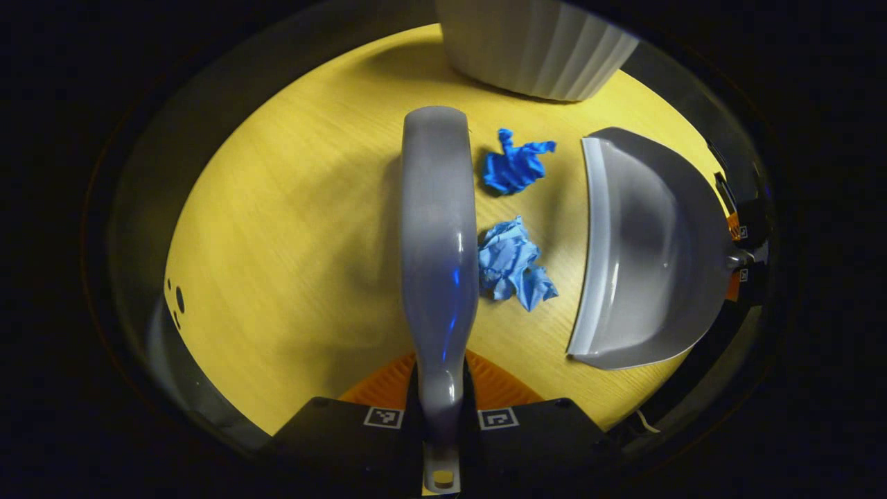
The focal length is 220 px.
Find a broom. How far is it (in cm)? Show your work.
Pixel: (436, 236)
Edges: (403, 302), (477, 300)
Apparent size = sqrt((477 - 403)^2 + (302 - 300)^2) = 74 px
Actual size ≈ 2.9 cm
Depth = focal length * actual size / apparent size = 220 * 2.9 / 74 = 8.6 cm
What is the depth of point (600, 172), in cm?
13.9
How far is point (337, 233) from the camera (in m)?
0.142
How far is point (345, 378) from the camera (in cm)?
13.6
